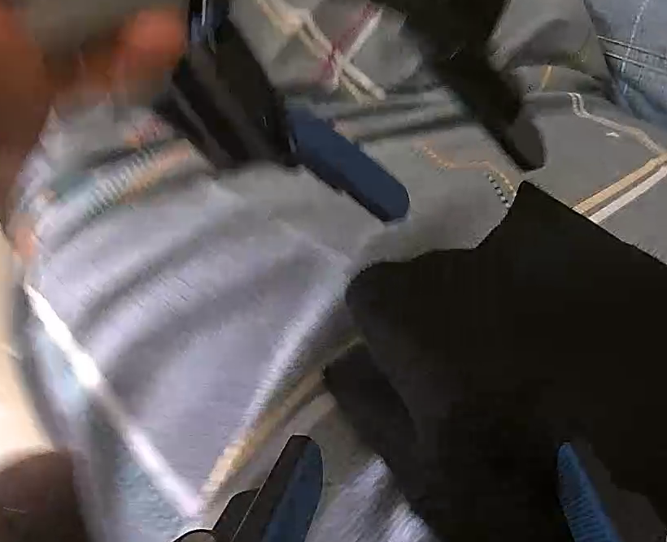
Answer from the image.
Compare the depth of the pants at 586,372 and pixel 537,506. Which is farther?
The farther one is the pants at 586,372.
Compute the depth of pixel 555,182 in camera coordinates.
About 23.7 cm.
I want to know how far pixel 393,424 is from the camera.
13.5 cm or so.
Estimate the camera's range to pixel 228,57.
I'd say 17.2 cm.
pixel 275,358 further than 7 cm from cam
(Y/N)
Y
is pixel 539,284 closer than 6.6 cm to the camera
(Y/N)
N
